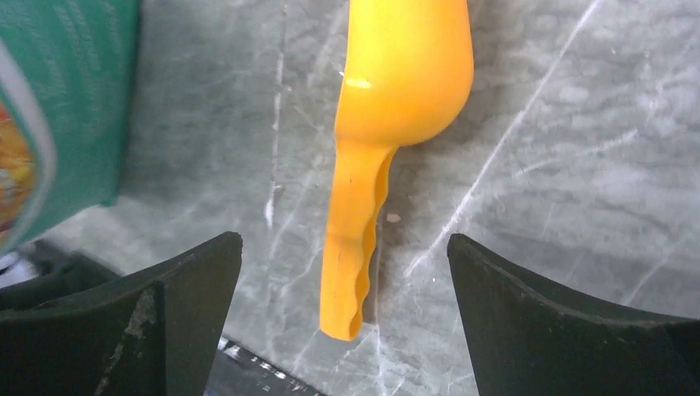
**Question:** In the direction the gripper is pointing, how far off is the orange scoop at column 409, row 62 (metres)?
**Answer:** 0.033 m

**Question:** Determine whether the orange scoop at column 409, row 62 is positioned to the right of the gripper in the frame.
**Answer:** yes

